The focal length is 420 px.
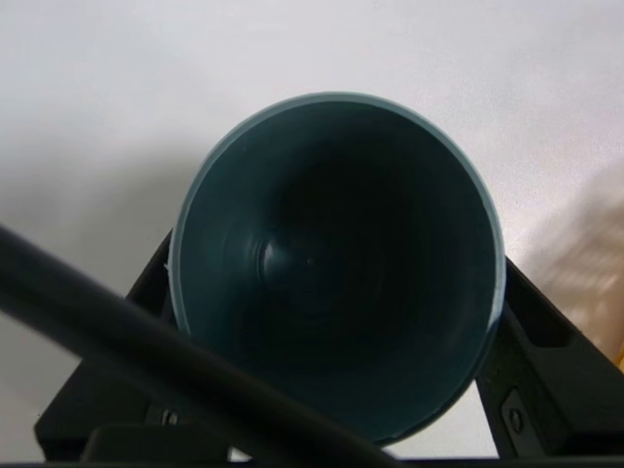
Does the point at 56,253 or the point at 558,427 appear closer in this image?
the point at 558,427

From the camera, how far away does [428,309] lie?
114 millimetres

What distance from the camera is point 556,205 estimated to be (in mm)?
199

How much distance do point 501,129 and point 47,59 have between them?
8.48 inches

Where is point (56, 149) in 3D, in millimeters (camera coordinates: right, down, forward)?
(-119, -39, 188)

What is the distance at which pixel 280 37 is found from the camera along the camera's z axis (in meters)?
0.20

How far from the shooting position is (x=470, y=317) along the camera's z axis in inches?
3.72

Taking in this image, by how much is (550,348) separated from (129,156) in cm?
17.9

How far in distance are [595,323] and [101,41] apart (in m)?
0.27

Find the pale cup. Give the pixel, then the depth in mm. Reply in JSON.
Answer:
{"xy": [336, 259], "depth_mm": 161}

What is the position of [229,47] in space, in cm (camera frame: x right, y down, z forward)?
(-3.9, -8.7, 19.5)

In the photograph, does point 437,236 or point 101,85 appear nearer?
point 437,236

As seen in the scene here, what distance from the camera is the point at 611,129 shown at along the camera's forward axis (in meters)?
0.20

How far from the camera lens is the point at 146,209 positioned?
0.19m

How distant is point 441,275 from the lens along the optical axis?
11.1 centimetres

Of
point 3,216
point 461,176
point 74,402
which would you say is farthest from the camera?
point 3,216

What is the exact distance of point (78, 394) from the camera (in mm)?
66

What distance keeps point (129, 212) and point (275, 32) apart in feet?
0.36
